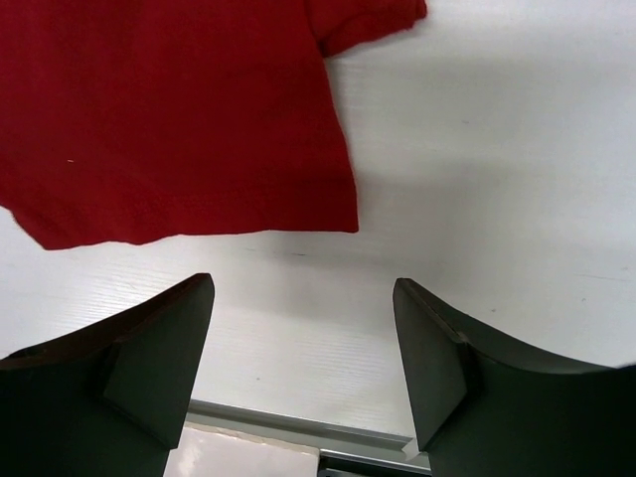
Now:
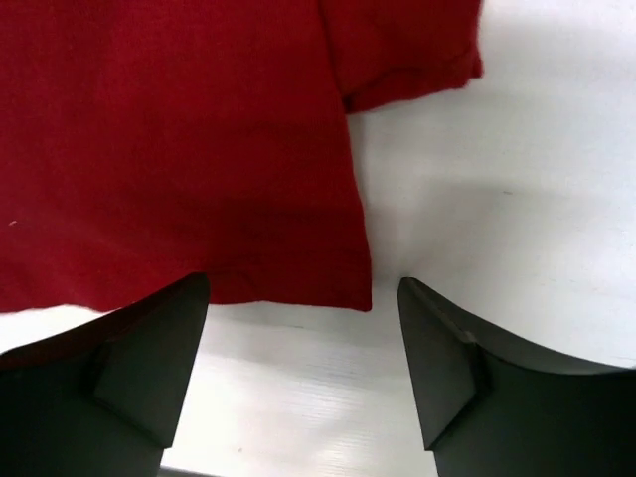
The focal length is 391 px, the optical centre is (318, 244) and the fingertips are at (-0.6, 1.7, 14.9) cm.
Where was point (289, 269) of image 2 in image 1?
[289, 198]
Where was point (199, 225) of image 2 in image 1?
[213, 160]
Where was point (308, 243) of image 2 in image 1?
[302, 173]
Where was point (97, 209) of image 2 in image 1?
[133, 147]
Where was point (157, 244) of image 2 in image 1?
[181, 179]
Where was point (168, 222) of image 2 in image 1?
[188, 158]
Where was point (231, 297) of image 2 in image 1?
[244, 227]
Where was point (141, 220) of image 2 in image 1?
[167, 156]
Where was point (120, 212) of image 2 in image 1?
[152, 147]
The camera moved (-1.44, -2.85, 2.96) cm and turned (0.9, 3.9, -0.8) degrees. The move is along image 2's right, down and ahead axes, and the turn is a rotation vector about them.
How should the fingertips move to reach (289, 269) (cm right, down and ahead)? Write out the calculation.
In image 1: (289, 198)
Lens distortion: small
Without the rotation = (289, 198) rotated by (-0.9, -3.9, 0.8) degrees = (263, 203)
Parallax in y = 203 − 269 = -66 px
Pixels from centre = 203 − 244 = -41 px
Depth = (focal length × move down − pixels from centre × move ahead) / parallax = (391 × (-2.85) − (-41) × 2.96) / (-66) = (-1114.35 − (-121.36)) / (-66) = -992.99 / (-66) = 15.0 cm
Right of the camera = (x − centre x) × depth / focal length = (289 − 318) × 15.0 / 391 = -1.1 cm
Down from the camera = (y − centre y) × depth / focal length = (269 − 244) × 15.0 / 391 = 1.0 cm
Offset = (right, down, depth) − fingertips = (-1.1, 1.0, 15.0) − (-0.6, 1.7, 14.9) = (-0.5, -0.7, 0.1) cm
Would the fingertips close on that exact spot? maybe
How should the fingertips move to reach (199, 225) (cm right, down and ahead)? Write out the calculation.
In image 1: (213, 160)
Lens distortion: small
Without the rotation = (213, 160) rotated by (-0.9, -3.9, 0.8) degrees = (185, 163)
Parallax in y = 163 − 225 = -62 px
Pixels from centre = 163 − 244 = -81 px
Depth = (focal length × move down − pixels from centre × move ahead) / parallax = (391 × (-2.85) − (-81) × 2.96) / (-62) = (-1114.35 − (-239.76)) / (-62) = -874.59 / (-62) = 14.1 cm
Right of the camera = (x − centre x) × depth / focal length = (199 − 318) × 14.1 / 391 = -4.3 cm
Down from the camera = (y − centre y) × depth / focal length = (225 − 244) × 14.1 / 391 = -0.7 cm
Offset = (right, down, depth) − fingertips = (-4.3, -0.7, 14.1) − (-0.6, 1.7, 14.9) = (-3.7, -2.4, -0.8) cm
Would the fingertips close on that exact spot? no
